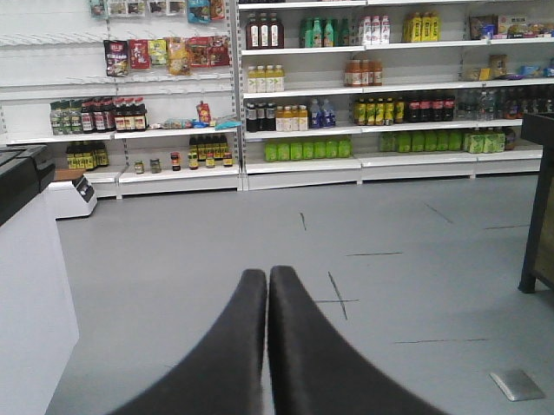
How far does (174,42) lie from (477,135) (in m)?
2.41

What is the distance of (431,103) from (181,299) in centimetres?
247.3

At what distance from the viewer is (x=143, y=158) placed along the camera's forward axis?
3.43m

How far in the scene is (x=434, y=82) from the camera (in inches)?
136.82

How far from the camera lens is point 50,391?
93.7 cm

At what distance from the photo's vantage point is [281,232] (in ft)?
8.18

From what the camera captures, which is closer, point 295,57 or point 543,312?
point 543,312

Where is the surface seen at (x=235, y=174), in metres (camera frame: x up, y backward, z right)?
(0.248, -3.182, -0.308)

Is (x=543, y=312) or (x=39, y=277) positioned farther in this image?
(x=543, y=312)

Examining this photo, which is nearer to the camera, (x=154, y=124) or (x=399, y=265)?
(x=399, y=265)

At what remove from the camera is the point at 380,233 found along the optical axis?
96.32 inches

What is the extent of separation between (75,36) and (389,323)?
2.92m

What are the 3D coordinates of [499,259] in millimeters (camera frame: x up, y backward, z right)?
(-251, -2148, 1085)

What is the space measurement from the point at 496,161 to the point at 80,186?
10.029 ft

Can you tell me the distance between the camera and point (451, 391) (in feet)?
4.45

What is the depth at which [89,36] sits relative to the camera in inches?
121.97

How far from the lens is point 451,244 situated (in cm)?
230.7
